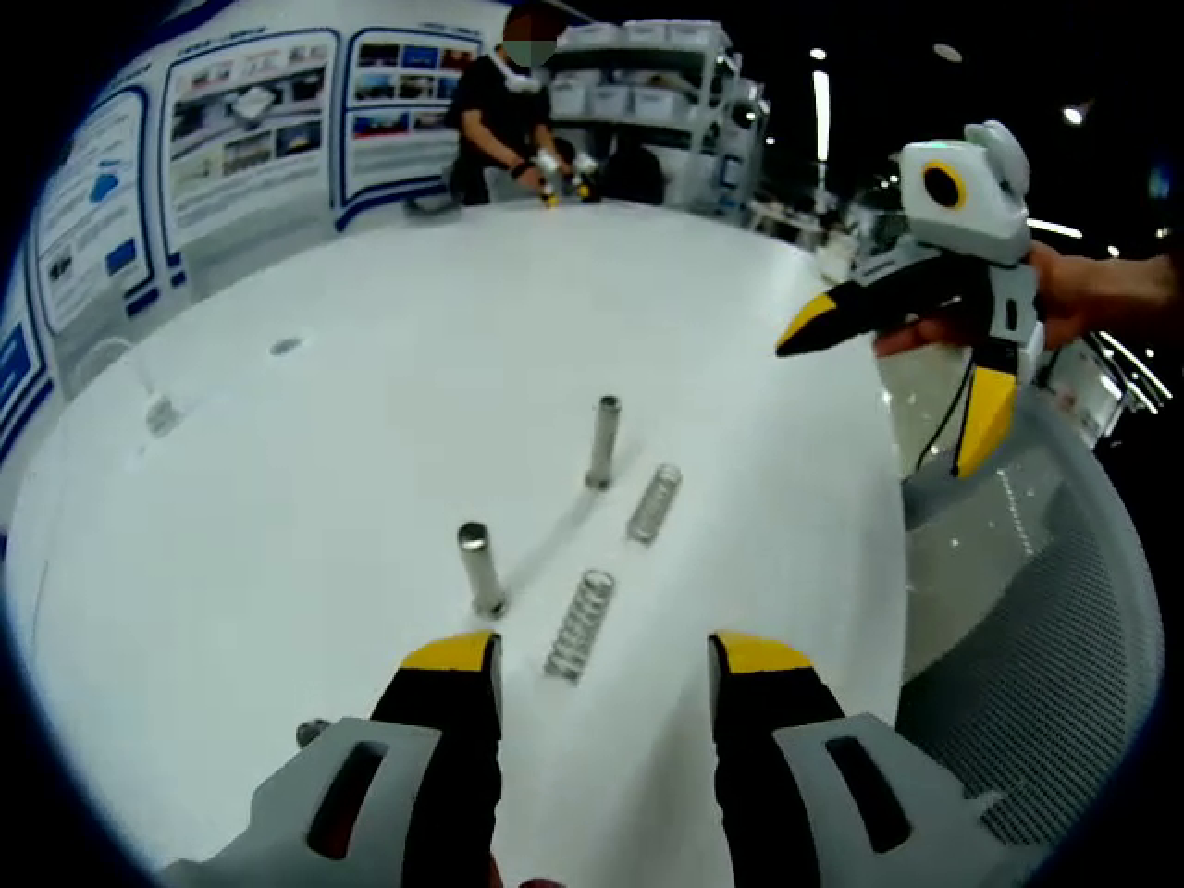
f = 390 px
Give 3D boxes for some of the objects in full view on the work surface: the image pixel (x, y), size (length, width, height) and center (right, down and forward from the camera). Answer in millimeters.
1. silver metal pin: [489, 596], [15, 10, 58], [-43, 54, 146] mm
2. silver metal pin: [598, 476], [13, 11, 57], [5, 2, 213] mm

